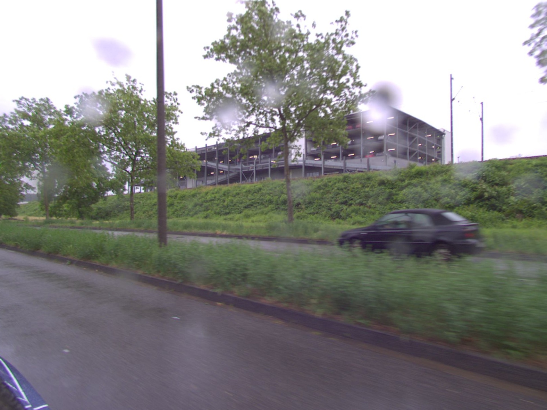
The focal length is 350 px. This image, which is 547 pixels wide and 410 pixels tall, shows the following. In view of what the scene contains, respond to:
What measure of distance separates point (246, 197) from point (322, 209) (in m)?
15.2

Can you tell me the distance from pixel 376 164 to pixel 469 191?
43386 mm

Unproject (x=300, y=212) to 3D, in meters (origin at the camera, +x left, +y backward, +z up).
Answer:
(-2.89, -36.48, -0.72)

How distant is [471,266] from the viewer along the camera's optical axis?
26.7 feet

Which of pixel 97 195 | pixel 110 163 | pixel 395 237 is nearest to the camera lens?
pixel 395 237

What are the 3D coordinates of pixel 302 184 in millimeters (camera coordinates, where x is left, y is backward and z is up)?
(-3567, -42090, 2388)

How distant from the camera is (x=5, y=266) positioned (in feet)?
31.3

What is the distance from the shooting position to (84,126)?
82.0ft

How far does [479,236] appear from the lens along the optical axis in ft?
26.3

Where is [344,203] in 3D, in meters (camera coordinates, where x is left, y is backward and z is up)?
(-7.03, -34.08, 0.17)

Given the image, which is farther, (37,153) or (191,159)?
(37,153)

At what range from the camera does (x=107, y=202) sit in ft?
268

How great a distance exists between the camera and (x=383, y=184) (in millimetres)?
32523

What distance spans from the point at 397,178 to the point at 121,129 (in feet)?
79.2

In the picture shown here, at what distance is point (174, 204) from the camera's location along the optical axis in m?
57.3

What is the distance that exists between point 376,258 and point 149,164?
73.7 feet

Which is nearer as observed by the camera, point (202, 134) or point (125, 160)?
point (202, 134)

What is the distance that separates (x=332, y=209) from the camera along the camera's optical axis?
106ft

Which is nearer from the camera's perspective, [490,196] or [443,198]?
[490,196]

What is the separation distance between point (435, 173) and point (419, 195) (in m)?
3.85

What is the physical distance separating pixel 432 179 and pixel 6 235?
29.8 meters

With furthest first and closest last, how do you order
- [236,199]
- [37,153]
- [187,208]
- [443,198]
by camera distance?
[187,208] > [236,199] > [37,153] > [443,198]

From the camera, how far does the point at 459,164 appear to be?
3044 centimetres
